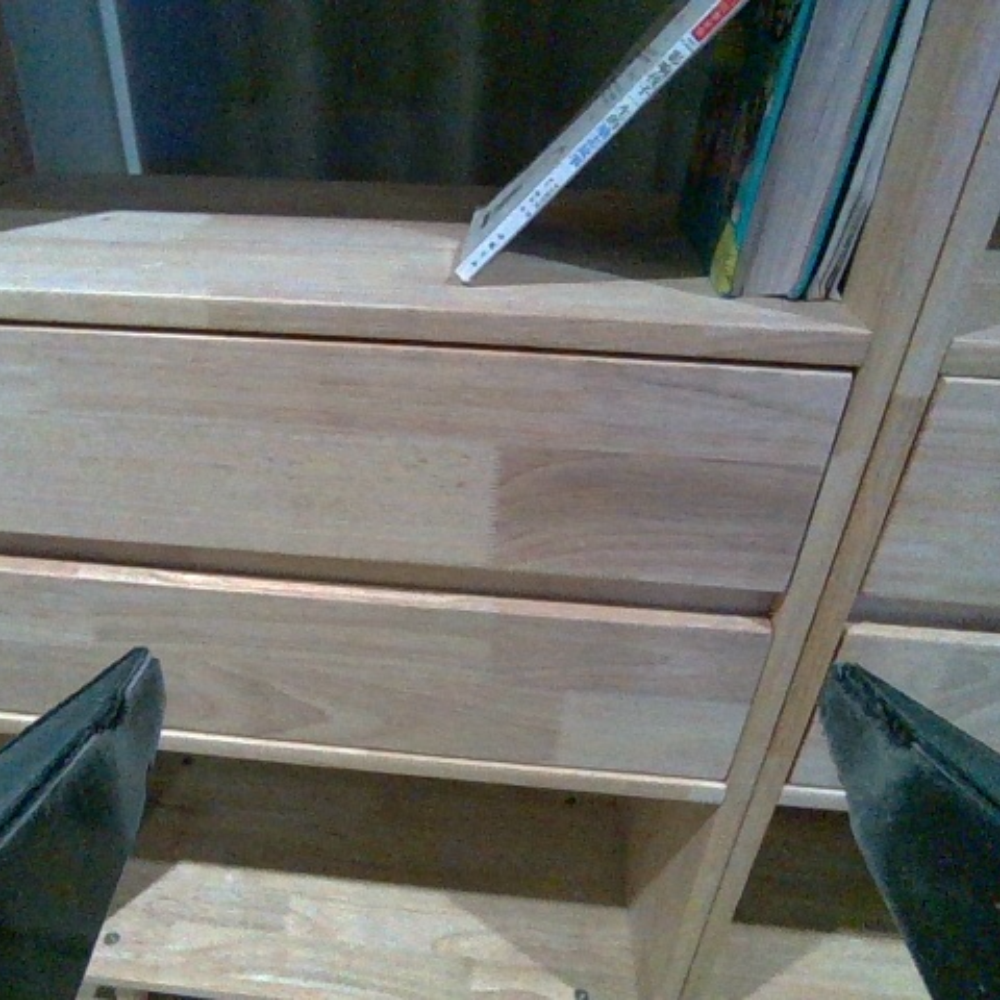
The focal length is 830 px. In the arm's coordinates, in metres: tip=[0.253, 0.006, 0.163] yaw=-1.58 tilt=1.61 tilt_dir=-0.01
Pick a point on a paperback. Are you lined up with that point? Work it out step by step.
Paperback: pixel (605, 130)
Going straight down, the gripper lands at: (463, 987)
Gap right in the picture ~ 0.076 m
Gap up in the picture ~ 0.332 m
Picture right, in the arm's axes = (cos(yaw), sin(yaw)) = (cos(-1.58), sin(-1.58)) = (-0.009, -1.000)
Picture up, in the arm's axes = (-sin(yaw), cos(yaw)) = (1.000, -0.009)
Move = gap right * picture right + gap up * picture up = 0.076 * (-0.009, -1.000) + 0.332 * (1.000, -0.009) = (0.331, -0.079) m
New position = tip + move = (0.253, 0.006) + (0.331, -0.079) = (0.584, -0.073) m
Distance to move = sqrt(0.331**2 + (-0.079)**2) = 0.340 m
Lined up (within 0.02 m)? 0.340 >= 0.02, so no
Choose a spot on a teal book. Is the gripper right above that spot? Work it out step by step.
Teal book: pixel (803, 136)
Going straight down, the gripper lands at: (463, 987)
Gap right in the picture ~ 0.165 m
Gap up in the picture ~ 0.329 m
Picture right, in the arm's axes = (cos(yaw), sin(yaw)) = (cos(-1.58), sin(-1.58)) = (-0.009, -1.000)
Picture up, in the arm's axes = (-sin(yaw), cos(yaw)) = (1.000, -0.009)
Move = gap right * picture right + gap up * picture up = 0.165 * (-0.009, -1.000) + 0.329 * (1.000, -0.009) = (0.328, -0.168) m
New position = tip + move = (0.253, 0.006) + (0.328, -0.168) = (0.581, -0.162) m
Distance to move = sqrt(0.328**2 + (-0.168)**2) = 0.369 m
Lined up (within 0.02 m)? 0.369 >= 0.02, so no
